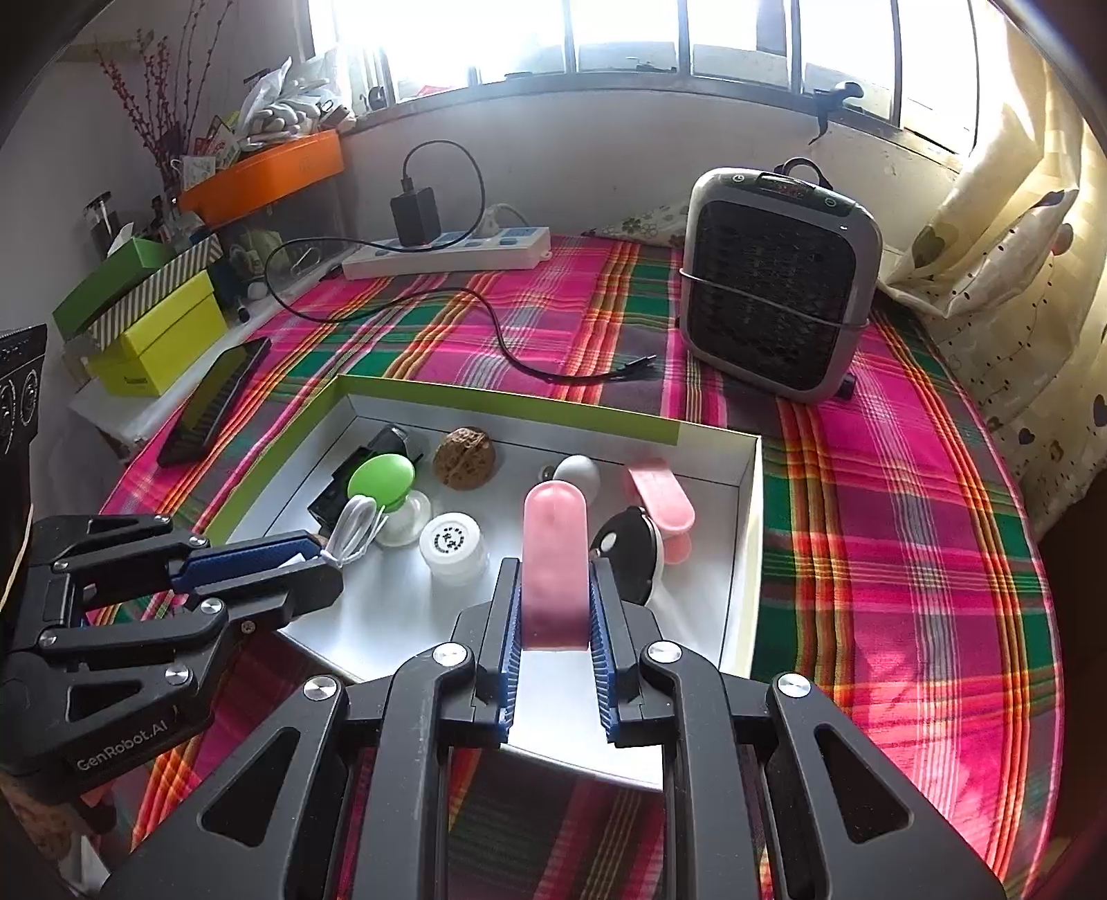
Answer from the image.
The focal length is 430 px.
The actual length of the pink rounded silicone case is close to 5 centimetres.
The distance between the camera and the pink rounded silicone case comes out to 11 centimetres.
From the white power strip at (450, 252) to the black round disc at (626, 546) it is 38 centimetres.
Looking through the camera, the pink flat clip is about 17 centimetres away.
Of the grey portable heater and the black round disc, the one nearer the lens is the black round disc.
